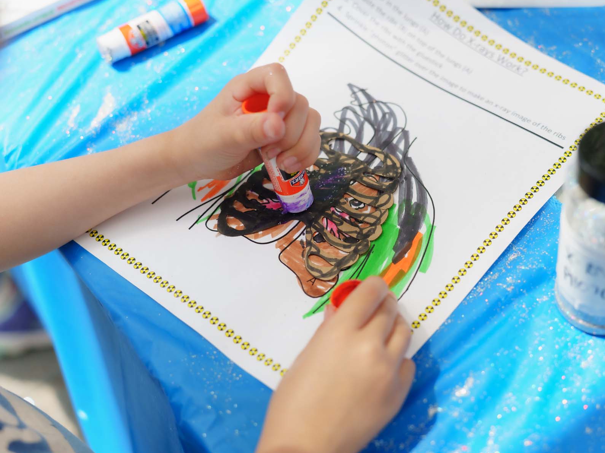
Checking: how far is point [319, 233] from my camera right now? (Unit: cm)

52.4 centimetres

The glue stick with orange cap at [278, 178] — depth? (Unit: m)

0.513 metres

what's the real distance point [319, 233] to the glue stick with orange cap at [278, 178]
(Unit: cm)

4.4 centimetres

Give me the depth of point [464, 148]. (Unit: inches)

21.7 inches

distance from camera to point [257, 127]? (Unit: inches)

19.3 inches

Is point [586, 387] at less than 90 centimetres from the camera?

yes

